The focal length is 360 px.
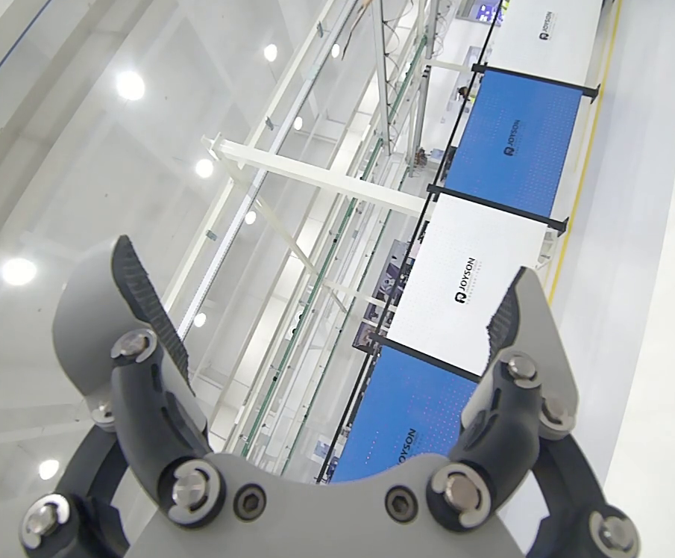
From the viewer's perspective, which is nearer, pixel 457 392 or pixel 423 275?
pixel 457 392

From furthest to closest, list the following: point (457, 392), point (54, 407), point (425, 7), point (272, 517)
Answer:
1. point (425, 7)
2. point (54, 407)
3. point (457, 392)
4. point (272, 517)

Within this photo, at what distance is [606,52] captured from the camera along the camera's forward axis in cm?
314.0

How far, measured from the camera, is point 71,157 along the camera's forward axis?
10.802 feet

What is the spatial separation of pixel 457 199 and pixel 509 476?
3.26 metres

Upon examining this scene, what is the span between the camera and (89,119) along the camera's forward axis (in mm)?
3313

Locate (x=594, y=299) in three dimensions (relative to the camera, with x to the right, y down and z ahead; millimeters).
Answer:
(1448, 118, 2029)

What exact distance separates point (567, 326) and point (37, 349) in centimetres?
478.5

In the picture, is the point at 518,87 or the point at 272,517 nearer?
the point at 272,517

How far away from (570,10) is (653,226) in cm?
308.7

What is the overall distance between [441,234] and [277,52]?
12.115 feet

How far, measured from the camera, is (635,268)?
1.72 m

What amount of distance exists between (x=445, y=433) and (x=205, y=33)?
4795 millimetres

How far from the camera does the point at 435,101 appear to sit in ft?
19.73

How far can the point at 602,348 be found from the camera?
177.7 centimetres

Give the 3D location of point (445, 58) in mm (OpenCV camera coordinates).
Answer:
(1816, -3673, 5707)

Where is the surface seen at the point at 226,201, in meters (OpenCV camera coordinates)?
(-1.358, -0.945, 4.262)

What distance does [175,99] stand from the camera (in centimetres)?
388.1

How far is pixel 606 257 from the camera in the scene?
2.05 m

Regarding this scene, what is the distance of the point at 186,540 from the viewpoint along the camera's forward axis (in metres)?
0.06

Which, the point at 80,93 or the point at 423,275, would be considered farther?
the point at 80,93

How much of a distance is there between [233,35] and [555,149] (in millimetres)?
3902

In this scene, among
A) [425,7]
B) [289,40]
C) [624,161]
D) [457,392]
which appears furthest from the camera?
[425,7]
